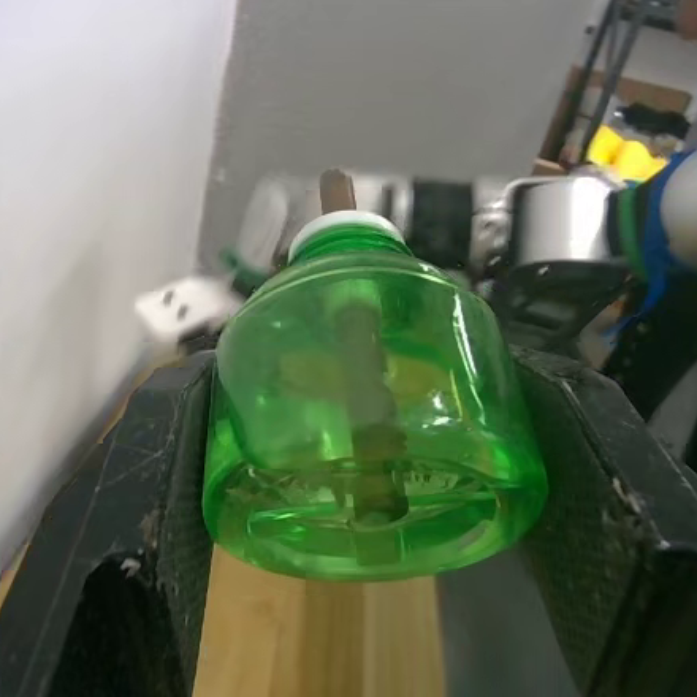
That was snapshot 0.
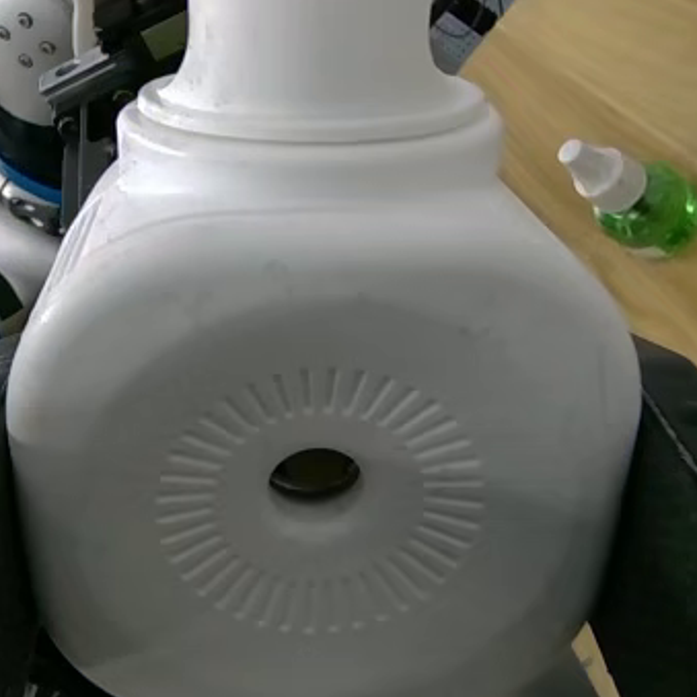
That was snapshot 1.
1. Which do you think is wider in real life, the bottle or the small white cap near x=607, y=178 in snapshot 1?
the bottle
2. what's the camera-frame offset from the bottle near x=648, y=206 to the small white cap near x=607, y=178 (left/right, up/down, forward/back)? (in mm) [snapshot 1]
22 mm to the left, 13 mm up, 5 mm back
